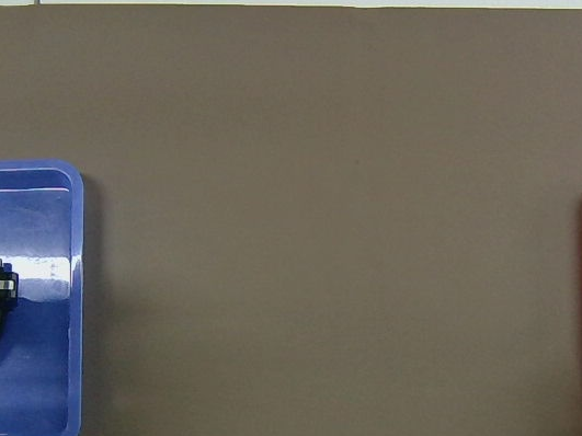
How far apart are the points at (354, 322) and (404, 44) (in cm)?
33.9
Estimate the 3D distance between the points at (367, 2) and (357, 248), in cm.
30.2
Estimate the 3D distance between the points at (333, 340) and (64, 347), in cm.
30.4
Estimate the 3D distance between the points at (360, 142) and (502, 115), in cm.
17.2
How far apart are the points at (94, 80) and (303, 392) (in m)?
0.445
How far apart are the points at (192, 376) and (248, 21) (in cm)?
42.6
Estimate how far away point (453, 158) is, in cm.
88.1
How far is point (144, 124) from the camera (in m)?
0.886
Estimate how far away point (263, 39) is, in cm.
89.3
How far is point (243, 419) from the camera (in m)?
0.848
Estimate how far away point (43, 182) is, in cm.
85.7
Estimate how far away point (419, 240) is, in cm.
87.3
